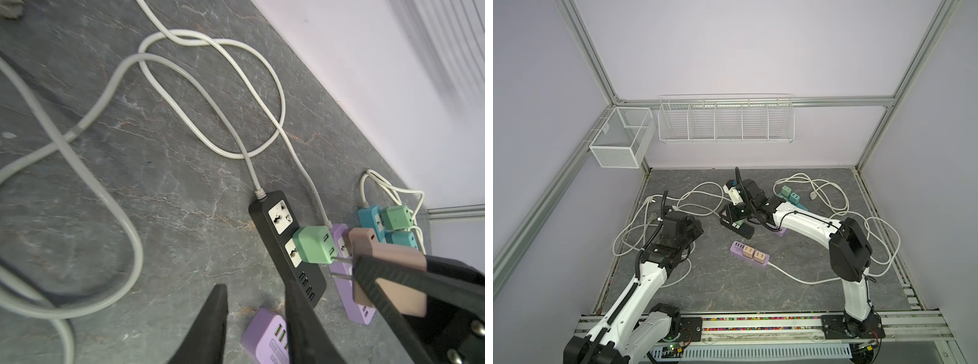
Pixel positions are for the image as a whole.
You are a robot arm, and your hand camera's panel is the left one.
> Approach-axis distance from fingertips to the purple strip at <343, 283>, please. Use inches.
7.0 inches
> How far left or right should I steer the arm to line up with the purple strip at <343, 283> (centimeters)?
right by 16.1 centimeters
